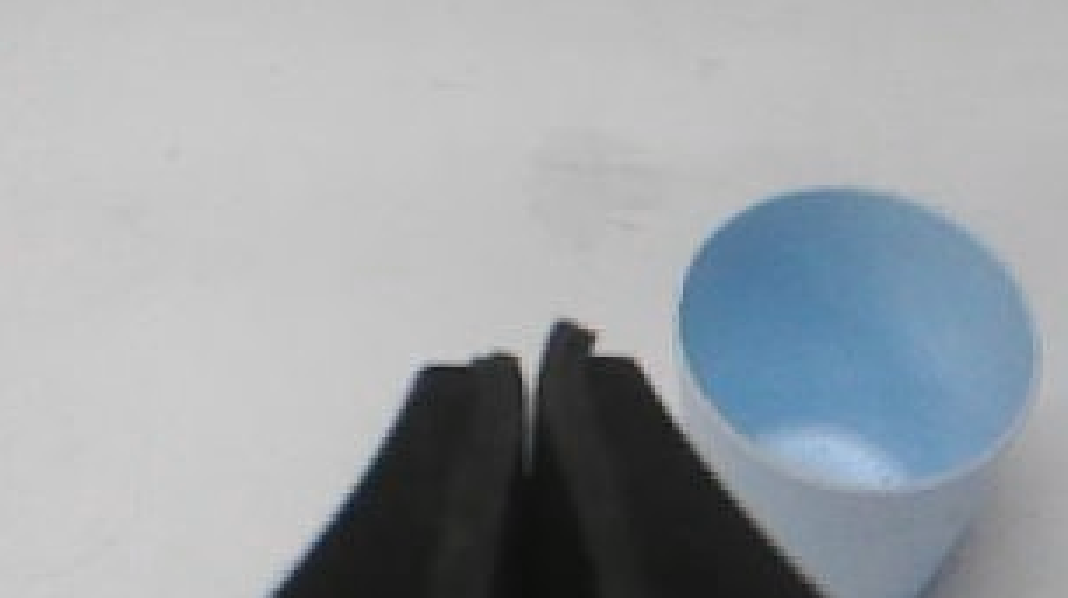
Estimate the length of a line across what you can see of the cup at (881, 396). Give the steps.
Actual size ≈ 7.8 cm
Endpoints: (716, 231), (981, 496)
Apparent size = √((981 - 716)² + (496 - 231)²) = 375 px
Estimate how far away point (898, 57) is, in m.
0.522
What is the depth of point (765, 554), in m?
0.091
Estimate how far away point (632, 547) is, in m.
0.092
